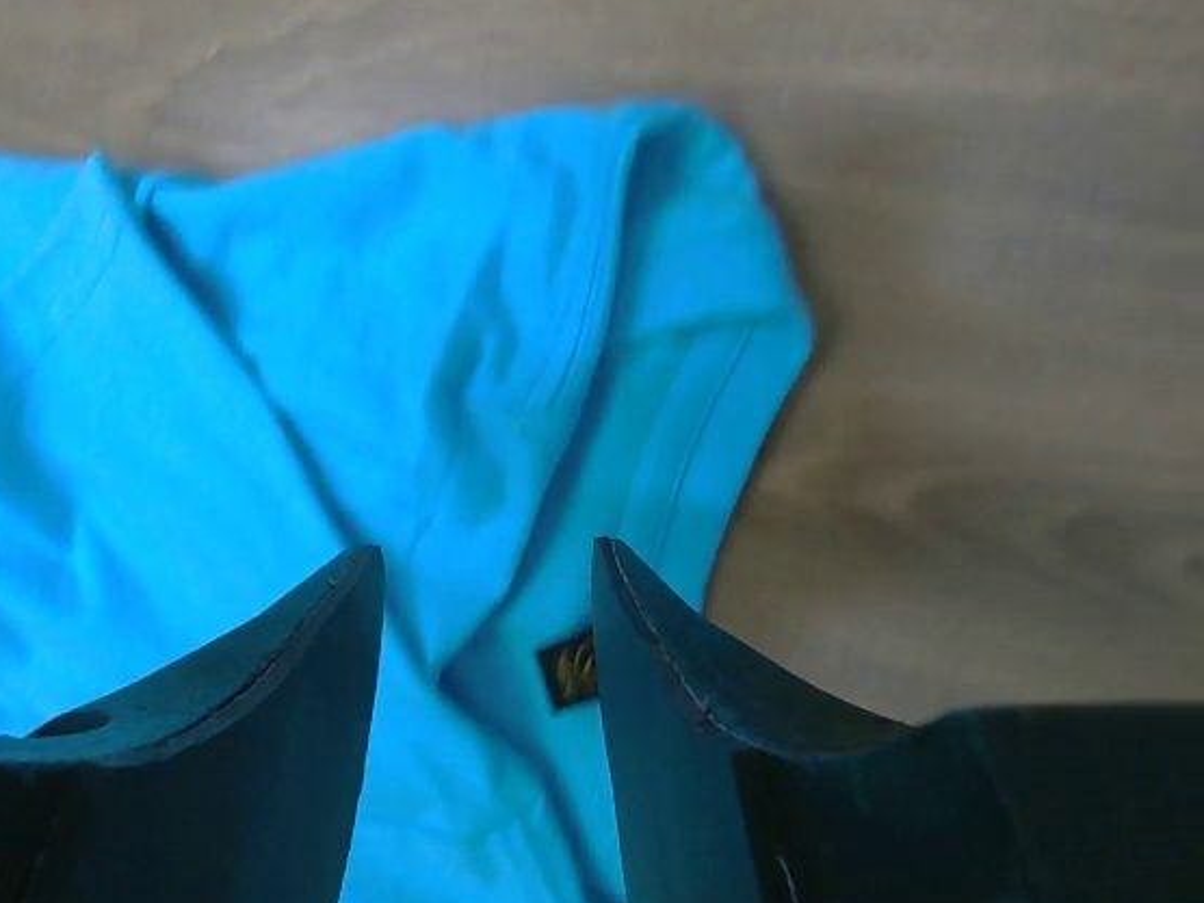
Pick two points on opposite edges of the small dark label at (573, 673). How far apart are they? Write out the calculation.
True size ≈ 1.6 cm
Edge pixels: (562, 641), (582, 700)
Apparent size = √((582 - 562)² + (700 - 641)²) = 62 px
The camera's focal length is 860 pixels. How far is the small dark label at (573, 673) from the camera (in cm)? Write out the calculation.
Distance from the camera = focal length · true size / apparent size = 860 · 1.6 / 62 = 22.2 cm
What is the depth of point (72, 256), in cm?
23.0
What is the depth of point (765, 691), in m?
0.082
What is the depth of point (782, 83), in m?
0.171
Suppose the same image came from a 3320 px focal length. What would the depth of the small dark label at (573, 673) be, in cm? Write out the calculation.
Distance from the camera = focal length · true size / apparent size = 3320 · 1.6 / 62 = 85.7 cm
